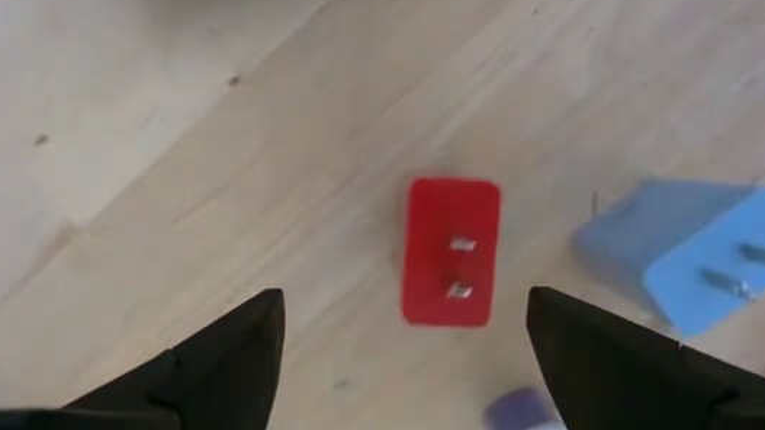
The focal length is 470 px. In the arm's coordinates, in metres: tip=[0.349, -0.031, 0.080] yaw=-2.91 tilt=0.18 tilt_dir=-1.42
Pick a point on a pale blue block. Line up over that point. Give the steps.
Pale blue block: at (674, 230)
Where the gripper would land: (383, 232)
Gap right in the picture ≈ 0.089 m
Gap up in the picture ≈ 0.009 m
Picture right, in the arm's axes = (cos(yaw), sin(yaw)) = (cos(-2.91), sin(-2.91)) = (-0.973, -0.230)
Picture up, in the arm's axes = (-sin(yaw), cos(yaw)) = (0.230, -0.973)
Move = gap right · picture right + gap up · picture up = 0.089 · (-0.973, -0.230) + 0.009 · (0.230, -0.973) = (-0.085, -0.029) m
Goal = tip + move = (0.349, -0.031) + (-0.085, -0.029) = (0.264, -0.060) m
Distance to move = √((-0.085)² + (-0.029)²) = 0.090 m
Lined up to begin with (within 0.02 m)? 0.090 ≥ 0.02, so no
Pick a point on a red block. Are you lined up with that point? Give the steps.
Red block: at (452, 228)
Where the gripper would land: (383, 232)
Gap right in the picture ≈ 0.017 m
Gap up in the picture ≈ 0.011 m
Picture right, in the arm's axes = (cos(yaw), sin(yaw)) = (cos(-2.91), sin(-2.91)) = (-0.973, -0.230)
Picture up, in the arm's axes = (-sin(yaw), cos(yaw)) = (0.230, -0.973)
Move = gap right · picture right + gap up · picture up = 0.017 · (-0.973, -0.230) + 0.011 · (0.230, -0.973) = (-0.014, -0.015) m
Goal = tip + move = (0.349, -0.031) + (-0.014, -0.015) = (0.335, -0.046) m
Distance to move = √((-0.014)² + (-0.015)²) = 0.021 m
Lined up (within 0.02 m)? 0.021 ≥ 0.02, so no
